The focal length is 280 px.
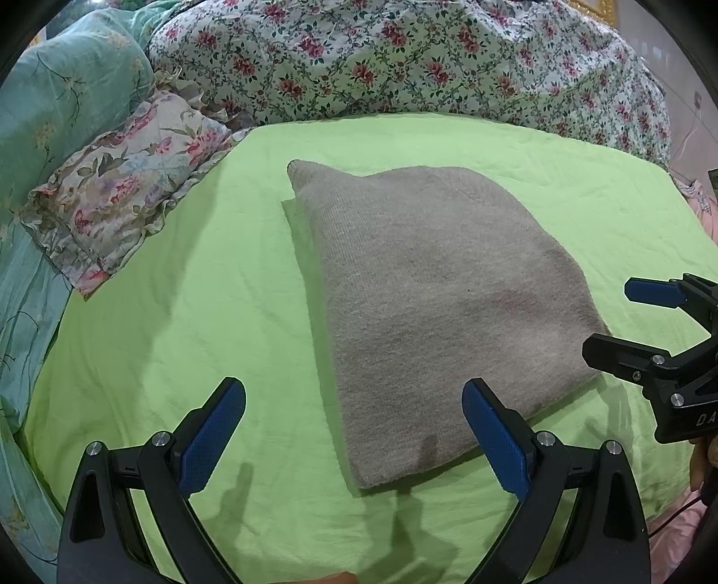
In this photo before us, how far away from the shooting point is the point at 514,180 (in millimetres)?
339

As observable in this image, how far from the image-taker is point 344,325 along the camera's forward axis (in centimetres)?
16.2

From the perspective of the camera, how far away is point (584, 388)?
0.168m

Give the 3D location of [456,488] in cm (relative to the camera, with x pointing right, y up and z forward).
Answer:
(6.7, -12.3, 14.5)

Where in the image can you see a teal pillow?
(54, 99)

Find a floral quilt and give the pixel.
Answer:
(404,58)

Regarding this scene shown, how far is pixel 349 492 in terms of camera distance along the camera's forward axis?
5.99 inches

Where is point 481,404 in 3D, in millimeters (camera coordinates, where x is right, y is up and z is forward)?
(48, -39, 93)

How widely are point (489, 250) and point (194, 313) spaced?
0.917 ft

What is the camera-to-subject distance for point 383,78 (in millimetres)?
404

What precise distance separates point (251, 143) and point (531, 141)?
553 millimetres

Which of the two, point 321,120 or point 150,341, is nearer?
point 150,341

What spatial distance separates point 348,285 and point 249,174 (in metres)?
0.330

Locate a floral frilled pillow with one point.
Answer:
[121, 188]

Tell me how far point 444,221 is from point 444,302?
0.078 metres

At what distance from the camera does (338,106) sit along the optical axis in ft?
1.473

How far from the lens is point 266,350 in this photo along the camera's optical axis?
22.1 cm

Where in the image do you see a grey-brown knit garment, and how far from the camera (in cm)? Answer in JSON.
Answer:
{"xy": [431, 287], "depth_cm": 17.5}

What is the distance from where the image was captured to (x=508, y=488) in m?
0.062

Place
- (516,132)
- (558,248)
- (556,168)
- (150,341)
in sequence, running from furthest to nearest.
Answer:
(516,132) > (556,168) > (150,341) > (558,248)

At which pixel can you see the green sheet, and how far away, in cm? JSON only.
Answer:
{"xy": [179, 314], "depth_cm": 25.3}

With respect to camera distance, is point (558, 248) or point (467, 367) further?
point (558, 248)
